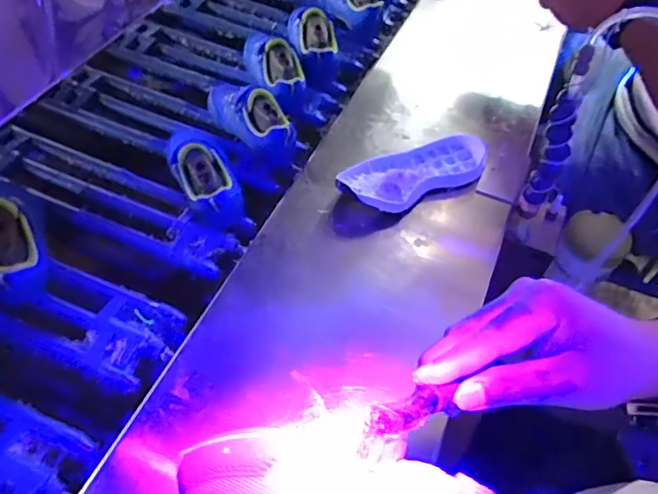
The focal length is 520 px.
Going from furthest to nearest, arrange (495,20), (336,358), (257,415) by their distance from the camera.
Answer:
(495,20), (336,358), (257,415)

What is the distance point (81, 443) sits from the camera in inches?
17.72

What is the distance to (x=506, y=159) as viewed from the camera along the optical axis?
625mm

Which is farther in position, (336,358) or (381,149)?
(381,149)

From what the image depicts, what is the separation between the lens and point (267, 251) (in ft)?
1.753

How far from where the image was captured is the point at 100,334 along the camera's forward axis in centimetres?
50.6

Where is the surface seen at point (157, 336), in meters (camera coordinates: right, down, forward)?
(-0.168, 0.088, 0.512)

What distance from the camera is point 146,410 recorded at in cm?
43.1

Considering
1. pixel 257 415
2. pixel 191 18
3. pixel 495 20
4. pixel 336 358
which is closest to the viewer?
pixel 257 415

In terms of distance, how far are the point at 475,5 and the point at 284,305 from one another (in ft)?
2.560

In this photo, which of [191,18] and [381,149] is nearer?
[381,149]

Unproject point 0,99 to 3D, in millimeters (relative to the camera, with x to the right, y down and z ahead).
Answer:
(-742, -334, 1182)

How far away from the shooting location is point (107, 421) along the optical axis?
18.24 inches

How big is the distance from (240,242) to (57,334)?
20.2 cm

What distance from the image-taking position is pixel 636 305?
4.403 feet

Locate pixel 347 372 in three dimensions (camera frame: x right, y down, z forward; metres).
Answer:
(0.018, 0.121, 0.501)

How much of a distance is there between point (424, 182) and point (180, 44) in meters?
0.466

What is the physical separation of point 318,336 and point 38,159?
0.425 m

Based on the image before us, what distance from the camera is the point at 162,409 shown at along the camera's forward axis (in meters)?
0.435

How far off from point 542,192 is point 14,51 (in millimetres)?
1147

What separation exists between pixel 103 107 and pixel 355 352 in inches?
19.05

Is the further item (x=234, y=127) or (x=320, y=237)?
(x=234, y=127)

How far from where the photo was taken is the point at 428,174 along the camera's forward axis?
0.591 metres
